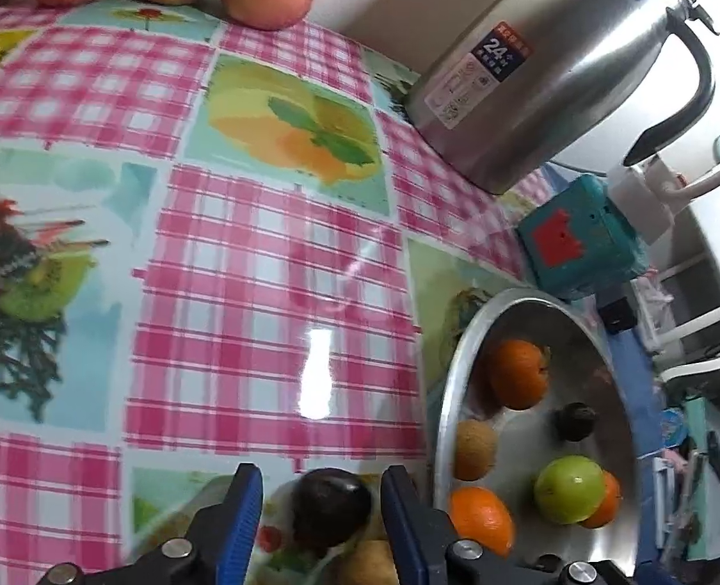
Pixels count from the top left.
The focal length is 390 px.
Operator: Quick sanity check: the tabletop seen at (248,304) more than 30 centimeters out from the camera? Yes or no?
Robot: no
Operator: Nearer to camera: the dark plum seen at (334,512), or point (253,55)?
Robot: the dark plum seen at (334,512)
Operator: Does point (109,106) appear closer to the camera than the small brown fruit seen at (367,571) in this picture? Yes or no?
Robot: no
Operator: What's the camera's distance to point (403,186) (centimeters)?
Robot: 24.5 centimeters
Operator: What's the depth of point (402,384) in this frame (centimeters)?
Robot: 17.4 centimeters
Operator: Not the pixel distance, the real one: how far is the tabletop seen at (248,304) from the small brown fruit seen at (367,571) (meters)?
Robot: 0.108 meters
